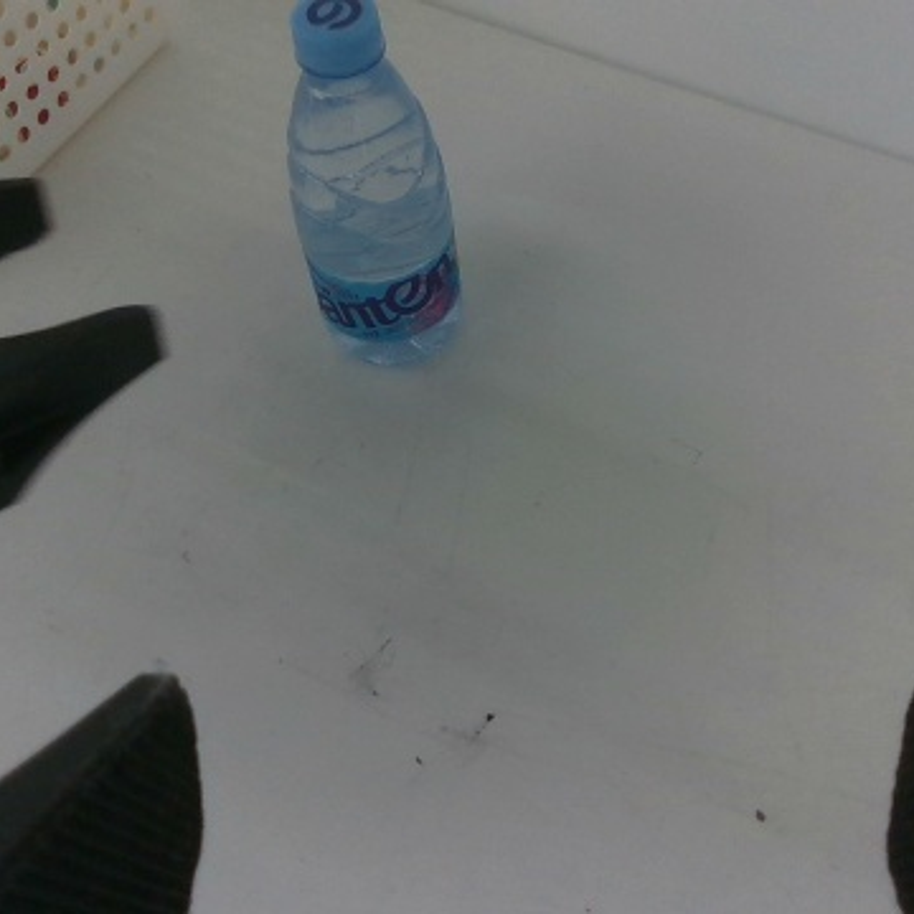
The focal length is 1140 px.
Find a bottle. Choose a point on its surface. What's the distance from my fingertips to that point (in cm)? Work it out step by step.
Where the fingertips would meet: pixel (536, 772), depth ~ 11.9 cm
Bottle: pixel (374, 206), depth ~ 45.4 cm
Ahead = object depth - fingertip depth = 45.4 - 11.9 = 33.5 cm
Right of the fingertips ~ -4.4 cm
Down from the fingertips ~ -13.3 cm
Straight-line distance = sqrt(ahead**2 + right**2 + down**2) = sqrt(33.5**2 + (-4.4)**2 + (-13.3)**2) = 36.3 cm
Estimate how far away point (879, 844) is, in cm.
39.7
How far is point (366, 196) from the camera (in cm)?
45.1
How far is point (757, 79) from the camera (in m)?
0.595
